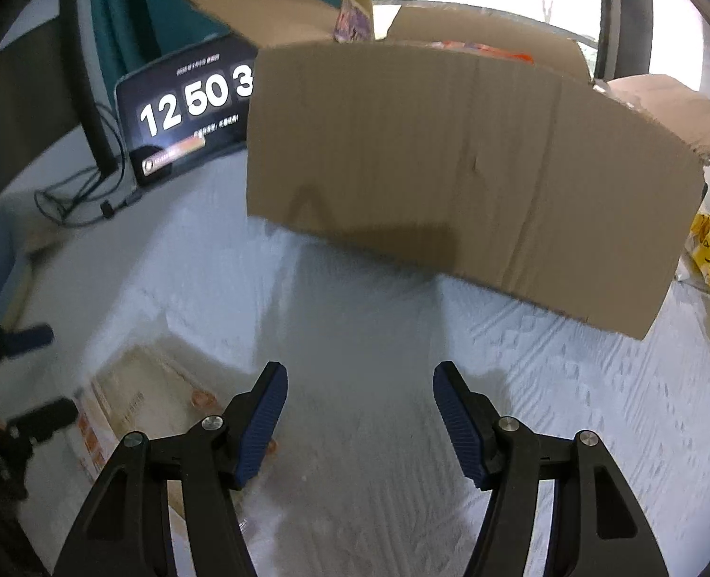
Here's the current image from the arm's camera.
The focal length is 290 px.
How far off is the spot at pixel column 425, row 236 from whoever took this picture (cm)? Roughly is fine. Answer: 14
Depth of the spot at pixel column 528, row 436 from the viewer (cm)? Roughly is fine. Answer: 7
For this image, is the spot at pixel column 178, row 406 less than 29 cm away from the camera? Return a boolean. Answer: True
